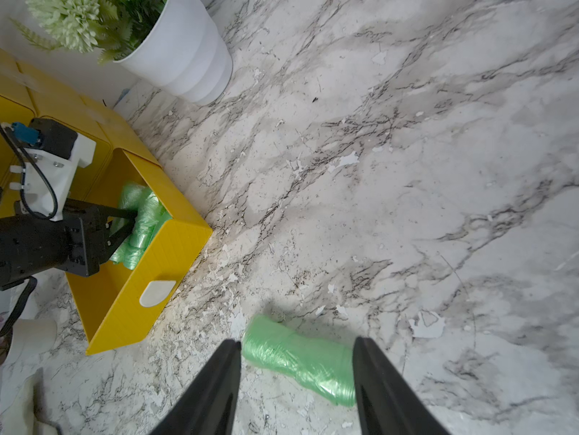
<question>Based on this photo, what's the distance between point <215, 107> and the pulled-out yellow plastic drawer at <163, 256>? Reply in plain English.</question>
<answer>Going straight from point <215, 107> to the pulled-out yellow plastic drawer at <163, 256> covers 218 millimetres.</answer>
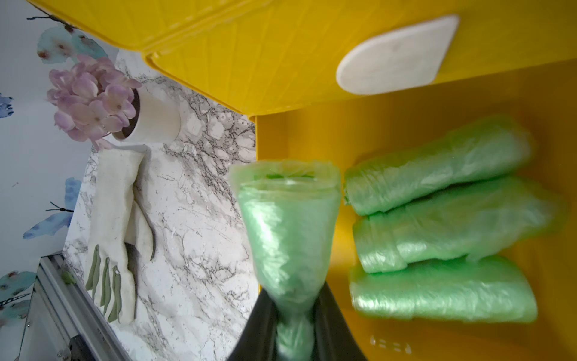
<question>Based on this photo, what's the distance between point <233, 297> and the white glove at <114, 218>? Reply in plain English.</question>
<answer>Going straight from point <233, 297> to the white glove at <114, 218> covers 222 millimetres.</answer>
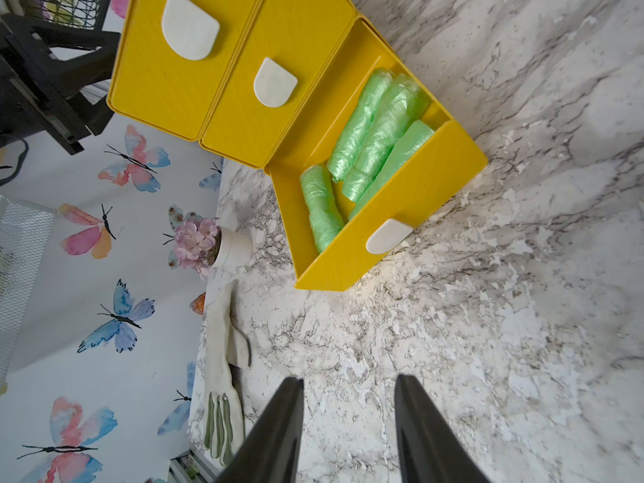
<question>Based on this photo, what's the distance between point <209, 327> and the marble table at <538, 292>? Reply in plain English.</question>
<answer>Going straight from point <209, 327> to the marble table at <538, 292> covers 558 millimetres.</answer>
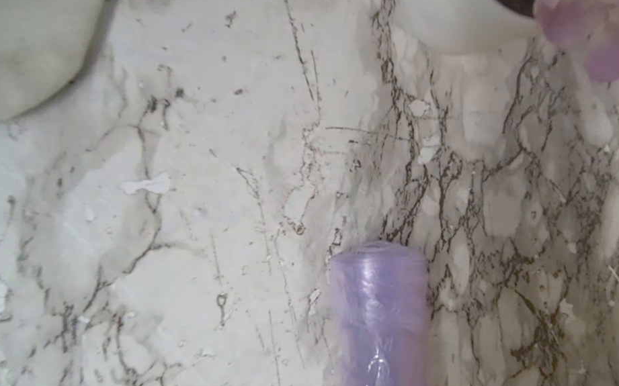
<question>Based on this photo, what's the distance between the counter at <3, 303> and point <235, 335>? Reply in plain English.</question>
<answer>Going straight from the counter at <3, 303> to point <235, 335> covers 76 millimetres.</answer>
